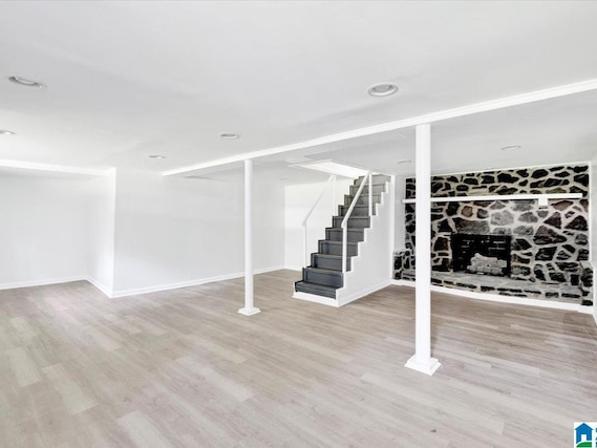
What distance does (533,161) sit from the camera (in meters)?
4.77

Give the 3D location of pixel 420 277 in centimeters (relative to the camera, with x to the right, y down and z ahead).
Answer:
(119, 52, 288)

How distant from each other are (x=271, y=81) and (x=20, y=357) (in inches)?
148

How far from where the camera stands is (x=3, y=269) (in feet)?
20.1

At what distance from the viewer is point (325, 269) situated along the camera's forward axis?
5.51m

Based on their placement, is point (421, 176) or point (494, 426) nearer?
point (494, 426)

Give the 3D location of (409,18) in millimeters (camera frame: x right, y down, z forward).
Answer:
(529, -975, 1404)

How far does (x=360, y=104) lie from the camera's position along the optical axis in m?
2.48

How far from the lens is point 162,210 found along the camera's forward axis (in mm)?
6075

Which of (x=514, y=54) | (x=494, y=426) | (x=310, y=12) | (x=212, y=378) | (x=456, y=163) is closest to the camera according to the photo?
(x=310, y=12)

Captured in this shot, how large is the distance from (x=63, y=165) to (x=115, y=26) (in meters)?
4.95

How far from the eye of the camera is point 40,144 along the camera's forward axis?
12.6 feet

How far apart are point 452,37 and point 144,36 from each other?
1602mm

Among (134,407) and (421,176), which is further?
(421,176)

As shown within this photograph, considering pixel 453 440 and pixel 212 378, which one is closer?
pixel 453 440

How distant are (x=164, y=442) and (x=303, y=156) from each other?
3.49 metres

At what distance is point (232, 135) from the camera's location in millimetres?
3460

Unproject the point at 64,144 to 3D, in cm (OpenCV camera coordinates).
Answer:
(-294, -101, 384)

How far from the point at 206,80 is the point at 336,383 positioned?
8.53 ft

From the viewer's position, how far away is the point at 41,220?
256 inches

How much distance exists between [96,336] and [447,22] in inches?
180

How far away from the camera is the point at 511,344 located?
3.27 meters

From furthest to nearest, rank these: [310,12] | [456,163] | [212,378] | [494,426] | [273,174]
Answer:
[273,174] → [456,163] → [212,378] → [494,426] → [310,12]
